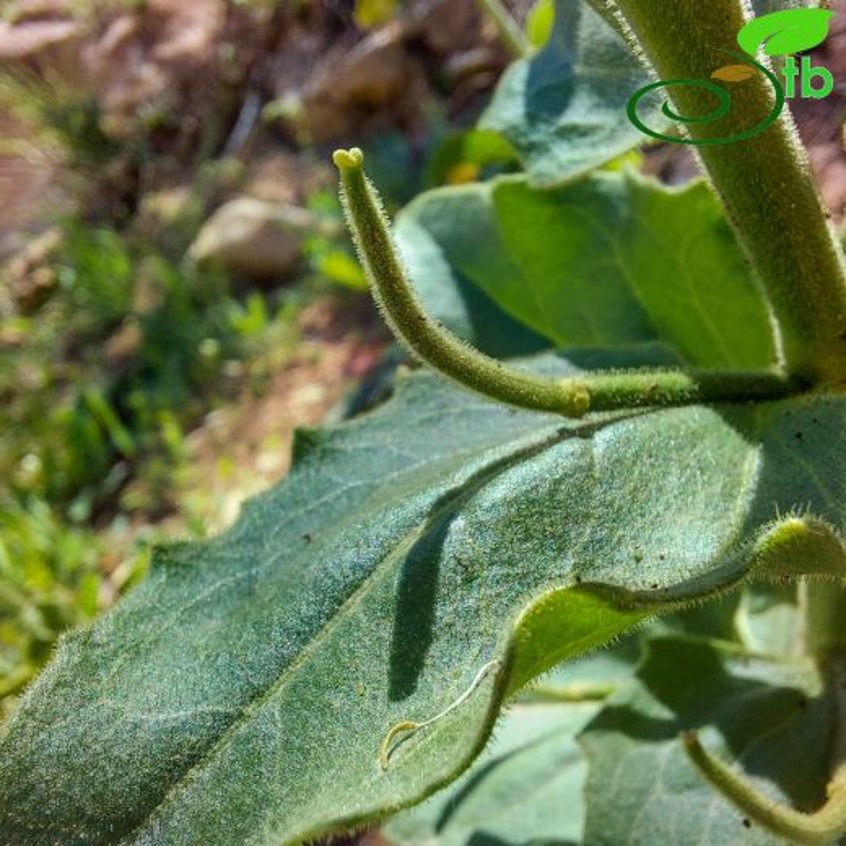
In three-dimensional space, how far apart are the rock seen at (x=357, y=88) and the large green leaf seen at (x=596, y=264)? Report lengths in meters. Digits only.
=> 0.469
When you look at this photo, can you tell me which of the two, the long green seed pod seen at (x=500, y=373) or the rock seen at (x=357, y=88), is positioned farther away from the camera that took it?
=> rock
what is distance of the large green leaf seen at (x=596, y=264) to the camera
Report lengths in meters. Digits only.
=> 0.204
